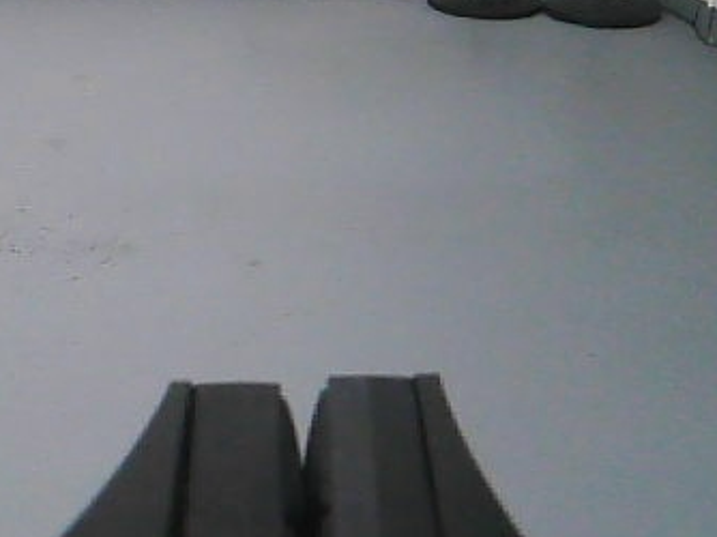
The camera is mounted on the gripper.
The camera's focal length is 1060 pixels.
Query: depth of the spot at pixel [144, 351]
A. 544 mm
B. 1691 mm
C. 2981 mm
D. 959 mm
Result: B
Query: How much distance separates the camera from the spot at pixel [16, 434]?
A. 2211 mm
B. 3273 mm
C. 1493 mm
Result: C
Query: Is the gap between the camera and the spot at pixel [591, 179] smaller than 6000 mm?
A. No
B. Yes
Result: B
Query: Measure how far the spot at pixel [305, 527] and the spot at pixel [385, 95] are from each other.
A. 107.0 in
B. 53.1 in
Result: A
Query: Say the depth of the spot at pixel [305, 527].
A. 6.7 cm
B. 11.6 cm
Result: B
